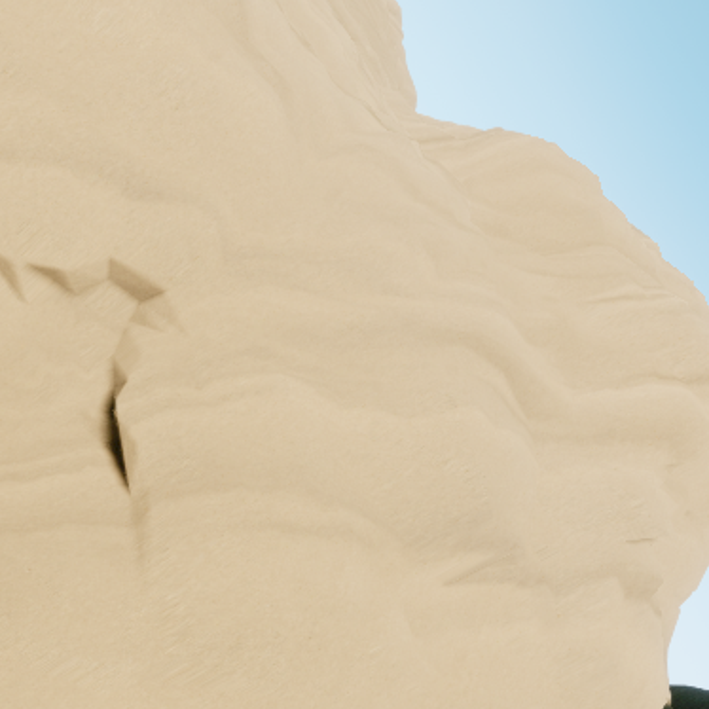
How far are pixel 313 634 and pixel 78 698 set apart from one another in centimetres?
217

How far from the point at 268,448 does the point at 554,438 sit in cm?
373

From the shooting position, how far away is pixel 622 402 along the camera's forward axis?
8029mm

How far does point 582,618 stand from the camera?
270 inches

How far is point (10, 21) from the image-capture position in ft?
22.0

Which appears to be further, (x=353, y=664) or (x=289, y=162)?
(x=289, y=162)

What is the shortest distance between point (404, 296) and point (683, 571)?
17.1 ft

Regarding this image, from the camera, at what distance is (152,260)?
277 inches

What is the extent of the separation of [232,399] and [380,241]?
9.16 feet

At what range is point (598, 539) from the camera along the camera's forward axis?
23.1 feet

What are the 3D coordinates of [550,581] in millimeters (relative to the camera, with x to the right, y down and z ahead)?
(2290, 2656, 6825)

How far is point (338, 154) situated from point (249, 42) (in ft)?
5.44

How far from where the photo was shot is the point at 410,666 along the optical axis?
5.78 metres

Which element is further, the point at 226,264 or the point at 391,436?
the point at 226,264

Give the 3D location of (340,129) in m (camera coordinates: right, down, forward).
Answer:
(-0.21, -3.00, 8.92)

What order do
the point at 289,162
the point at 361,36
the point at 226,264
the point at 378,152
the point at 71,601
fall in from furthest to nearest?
the point at 361,36 > the point at 378,152 > the point at 289,162 > the point at 226,264 > the point at 71,601

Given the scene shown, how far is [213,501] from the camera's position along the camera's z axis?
18.7 ft

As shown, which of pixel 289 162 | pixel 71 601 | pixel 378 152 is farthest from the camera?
pixel 378 152

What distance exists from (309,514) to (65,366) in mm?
3651

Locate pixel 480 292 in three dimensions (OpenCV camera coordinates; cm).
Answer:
(163, -74, 818)

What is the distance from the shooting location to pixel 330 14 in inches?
417

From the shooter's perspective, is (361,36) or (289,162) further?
(361,36)

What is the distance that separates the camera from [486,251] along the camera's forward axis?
8.94 metres
